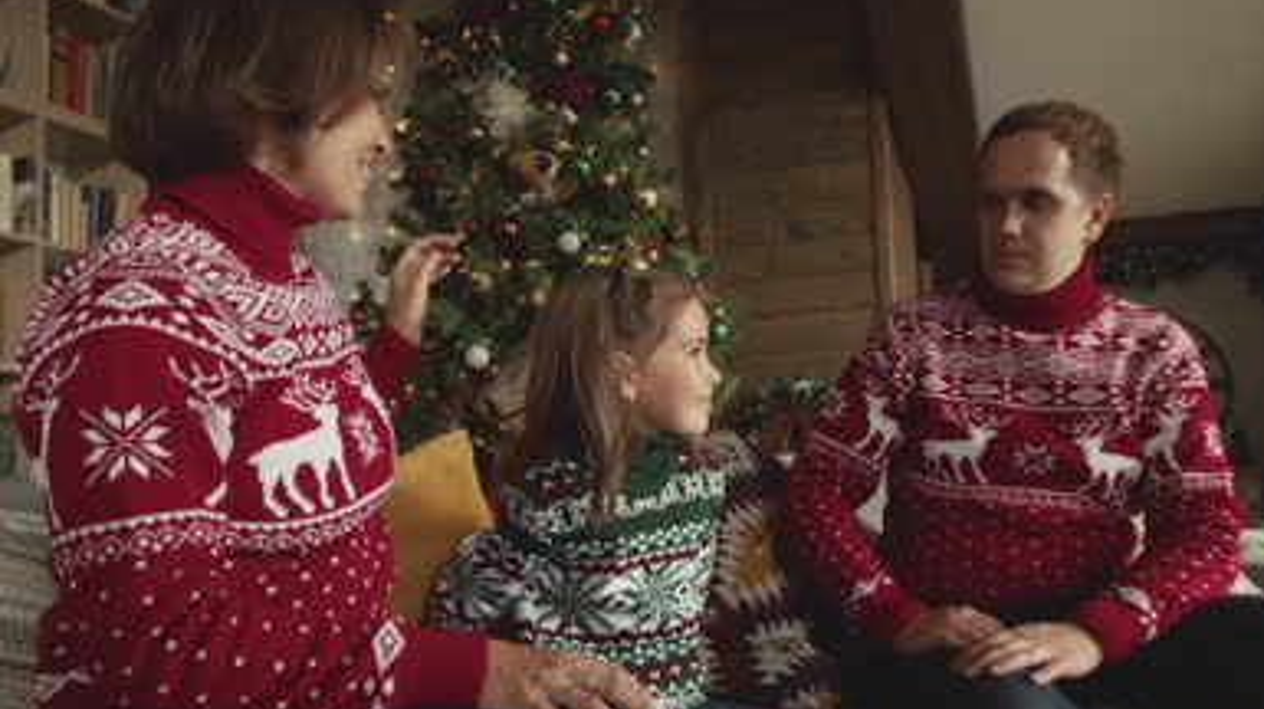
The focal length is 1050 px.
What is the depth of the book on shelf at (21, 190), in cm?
287.5
